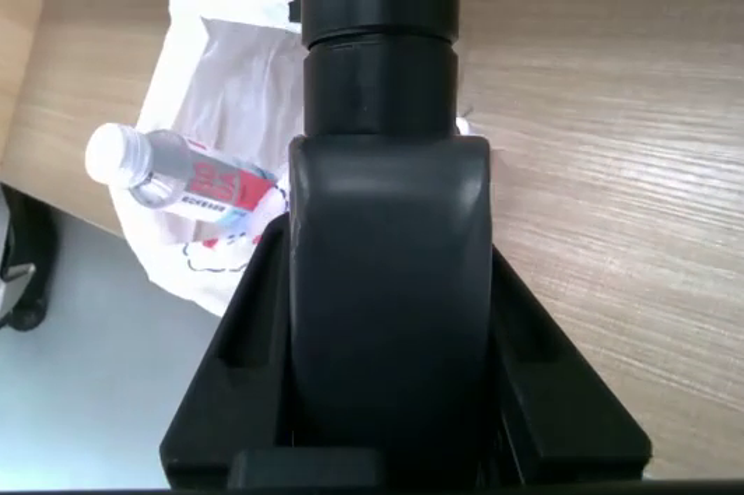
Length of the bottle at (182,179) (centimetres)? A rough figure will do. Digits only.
13
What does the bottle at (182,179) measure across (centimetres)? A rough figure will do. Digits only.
5
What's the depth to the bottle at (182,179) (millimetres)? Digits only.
313
